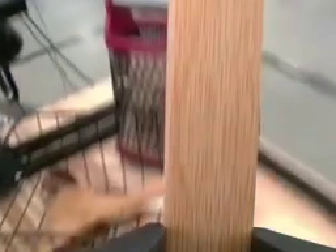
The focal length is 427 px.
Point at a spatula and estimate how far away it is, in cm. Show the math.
Location: (210, 106)
Opposite edges: (165, 168), (255, 171)
Apparent size = √((255 − 165)² + (171 − 168)²) = 90 px
True size ≈ 2.1 cm
Distance = focal length × true size / apparent size = 427 × 2.1 / 90 = 10.0 cm
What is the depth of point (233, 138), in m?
0.096
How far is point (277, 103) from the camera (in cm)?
239.4
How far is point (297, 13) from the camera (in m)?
3.255
